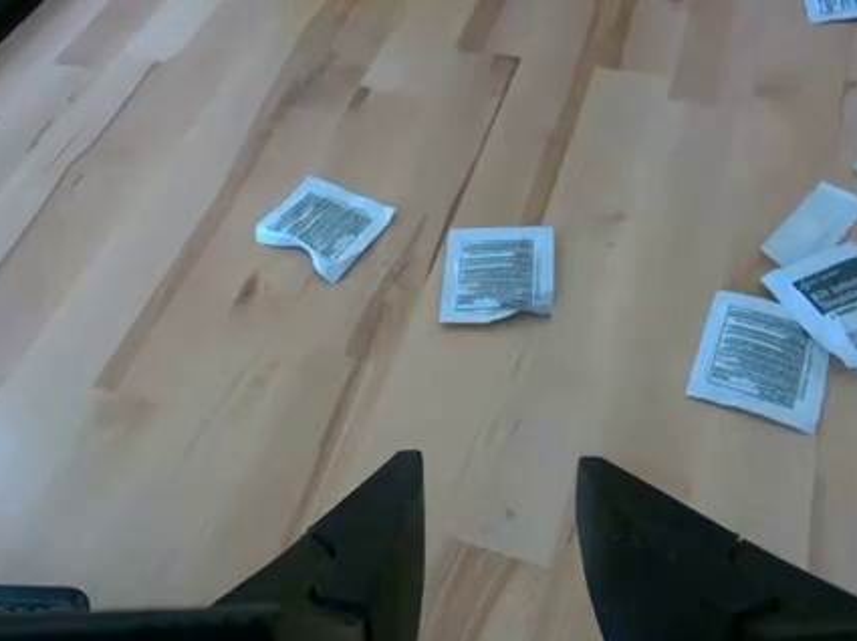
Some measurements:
The range from the camera to the small white printed packet located at (327,222) is 0.330 m.
With respect to the gripper tips, the lateral displacement of the small white printed packet located at (327,222) is 0.072 m left.
